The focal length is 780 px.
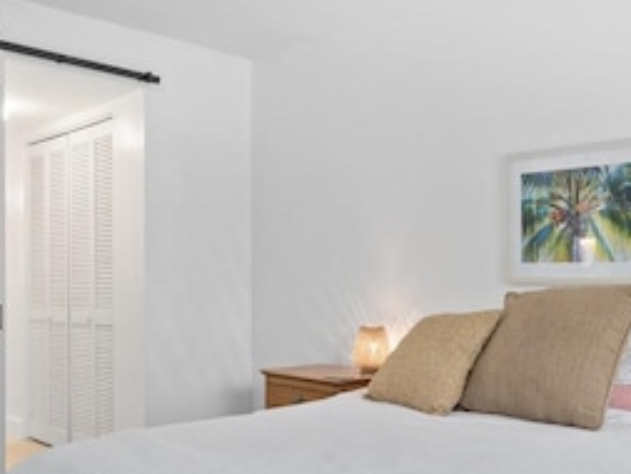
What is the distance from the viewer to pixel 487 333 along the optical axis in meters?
2.93

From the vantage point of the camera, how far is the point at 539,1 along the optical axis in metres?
3.47

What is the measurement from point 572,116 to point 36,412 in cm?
412

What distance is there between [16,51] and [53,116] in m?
1.49

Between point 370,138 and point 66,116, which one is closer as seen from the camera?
point 370,138

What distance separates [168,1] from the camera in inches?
155

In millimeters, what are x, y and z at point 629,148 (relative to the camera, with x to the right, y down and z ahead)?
(1245, -344, 3136)

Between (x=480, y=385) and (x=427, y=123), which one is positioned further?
(x=427, y=123)

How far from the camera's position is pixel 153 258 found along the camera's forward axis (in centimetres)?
442

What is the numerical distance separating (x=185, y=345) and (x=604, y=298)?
101 inches

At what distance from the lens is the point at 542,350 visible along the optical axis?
267 centimetres

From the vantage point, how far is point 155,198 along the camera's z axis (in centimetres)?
446

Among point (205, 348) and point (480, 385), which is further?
point (205, 348)

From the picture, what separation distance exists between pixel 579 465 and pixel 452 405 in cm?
82

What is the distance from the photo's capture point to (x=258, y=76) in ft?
16.1

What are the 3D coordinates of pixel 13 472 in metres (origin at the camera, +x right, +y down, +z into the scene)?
(-0.80, 0.63, 2.04)

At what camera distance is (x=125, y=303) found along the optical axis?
179 inches

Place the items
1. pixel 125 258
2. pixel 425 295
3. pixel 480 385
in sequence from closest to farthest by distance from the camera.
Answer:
pixel 480 385, pixel 425 295, pixel 125 258

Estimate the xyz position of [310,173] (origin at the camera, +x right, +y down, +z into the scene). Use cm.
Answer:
(-3, -35, 448)

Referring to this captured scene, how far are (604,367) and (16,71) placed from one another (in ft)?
11.0

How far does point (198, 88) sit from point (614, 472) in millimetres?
3431

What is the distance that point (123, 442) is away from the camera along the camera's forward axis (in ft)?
7.13

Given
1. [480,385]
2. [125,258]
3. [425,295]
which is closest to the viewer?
[480,385]
